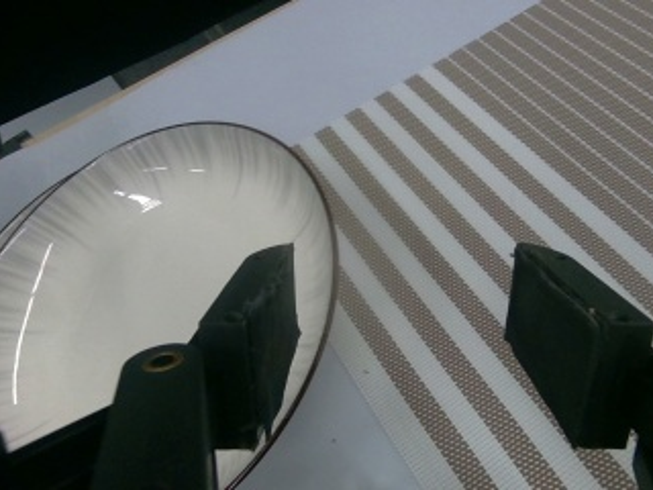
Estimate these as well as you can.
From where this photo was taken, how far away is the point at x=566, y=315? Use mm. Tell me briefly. The camera sees the point at x=566, y=315 at a depth of 76 millimeters.
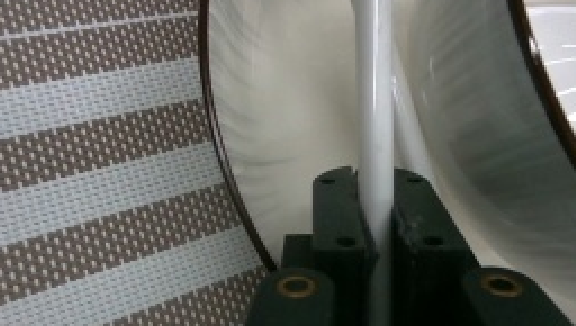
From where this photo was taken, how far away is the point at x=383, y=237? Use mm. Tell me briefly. The camera sees the point at x=383, y=237 at a depth of 85 millimeters.
